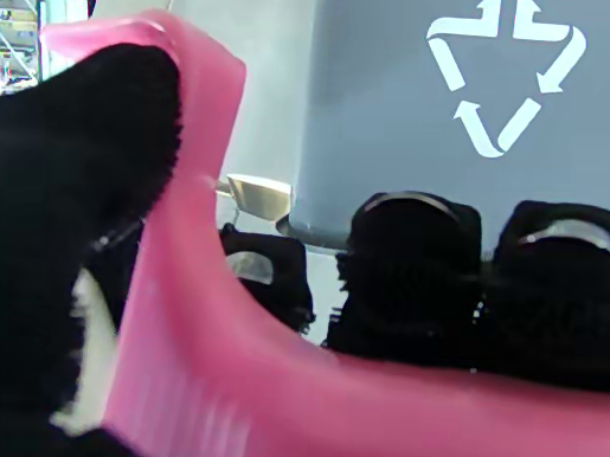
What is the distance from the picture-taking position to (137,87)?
9.3 centimetres

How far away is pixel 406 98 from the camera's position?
332 mm

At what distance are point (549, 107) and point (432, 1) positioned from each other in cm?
7.9

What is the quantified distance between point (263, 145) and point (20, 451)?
2.688 feet

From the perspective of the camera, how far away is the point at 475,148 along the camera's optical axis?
32.5 cm

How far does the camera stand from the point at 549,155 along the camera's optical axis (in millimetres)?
315

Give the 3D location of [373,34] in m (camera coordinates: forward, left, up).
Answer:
(0.332, -0.037, 0.102)

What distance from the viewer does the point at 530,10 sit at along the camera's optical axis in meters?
0.302

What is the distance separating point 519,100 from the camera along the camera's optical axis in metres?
0.313

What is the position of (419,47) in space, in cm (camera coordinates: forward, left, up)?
(32.3, -6.0, 9.3)

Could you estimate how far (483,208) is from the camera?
33.1cm

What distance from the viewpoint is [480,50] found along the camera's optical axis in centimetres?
31.3

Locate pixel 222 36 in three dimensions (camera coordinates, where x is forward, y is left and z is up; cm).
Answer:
(90.2, 11.4, 27.0)

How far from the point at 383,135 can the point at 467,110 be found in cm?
4.6

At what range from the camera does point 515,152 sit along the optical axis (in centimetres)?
31.9
